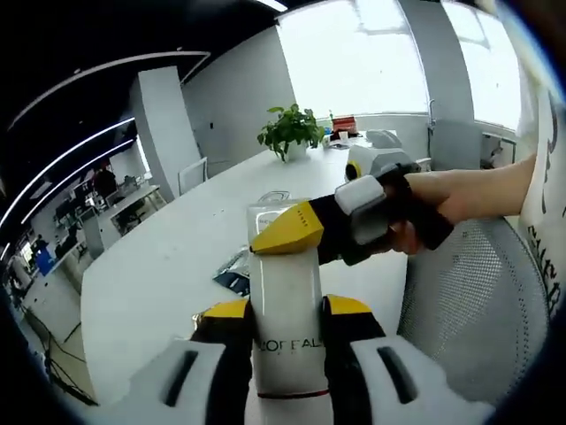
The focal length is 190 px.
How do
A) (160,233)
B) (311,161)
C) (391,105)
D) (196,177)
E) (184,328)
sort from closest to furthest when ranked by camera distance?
1. (184,328)
2. (160,233)
3. (311,161)
4. (196,177)
5. (391,105)

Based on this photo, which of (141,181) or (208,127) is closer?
(208,127)

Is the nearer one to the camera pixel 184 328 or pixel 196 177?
pixel 184 328

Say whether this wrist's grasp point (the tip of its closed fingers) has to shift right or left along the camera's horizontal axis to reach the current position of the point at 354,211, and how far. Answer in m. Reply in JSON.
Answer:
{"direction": "right", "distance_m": 0.046}

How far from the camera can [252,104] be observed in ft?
8.381

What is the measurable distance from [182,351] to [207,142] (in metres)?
3.936

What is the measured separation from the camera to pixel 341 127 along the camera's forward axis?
4.849 ft

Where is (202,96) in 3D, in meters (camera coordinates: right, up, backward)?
(-1.654, 2.249, -2.850)

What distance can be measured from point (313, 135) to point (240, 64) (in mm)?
2493

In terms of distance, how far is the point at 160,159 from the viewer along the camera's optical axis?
220.9 centimetres

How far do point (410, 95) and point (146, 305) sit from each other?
8.916ft

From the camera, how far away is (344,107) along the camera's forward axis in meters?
2.063

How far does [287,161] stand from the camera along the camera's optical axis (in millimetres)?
1074

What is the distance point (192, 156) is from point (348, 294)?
3.121 metres

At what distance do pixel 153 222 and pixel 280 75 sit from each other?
2.491 meters

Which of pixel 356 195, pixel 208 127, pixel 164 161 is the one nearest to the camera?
pixel 356 195

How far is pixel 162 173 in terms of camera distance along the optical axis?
91.50 inches

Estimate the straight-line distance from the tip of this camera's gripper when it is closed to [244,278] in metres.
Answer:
0.246

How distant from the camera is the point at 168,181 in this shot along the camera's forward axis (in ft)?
7.776

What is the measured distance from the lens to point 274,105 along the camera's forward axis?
243.5cm

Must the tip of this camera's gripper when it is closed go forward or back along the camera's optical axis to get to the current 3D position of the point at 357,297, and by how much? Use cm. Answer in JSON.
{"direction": "forward", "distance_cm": 12.6}

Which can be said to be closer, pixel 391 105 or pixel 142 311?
pixel 142 311

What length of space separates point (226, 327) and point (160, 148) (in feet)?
9.715

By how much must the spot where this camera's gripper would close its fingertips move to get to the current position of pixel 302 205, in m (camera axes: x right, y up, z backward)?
(0.013, 0.054, -0.001)

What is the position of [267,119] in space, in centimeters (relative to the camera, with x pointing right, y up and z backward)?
(-29.7, 141.2, -259.5)

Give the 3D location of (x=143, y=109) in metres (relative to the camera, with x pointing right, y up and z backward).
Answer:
(-2.104, 1.501, -1.812)

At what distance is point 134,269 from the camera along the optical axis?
0.439m
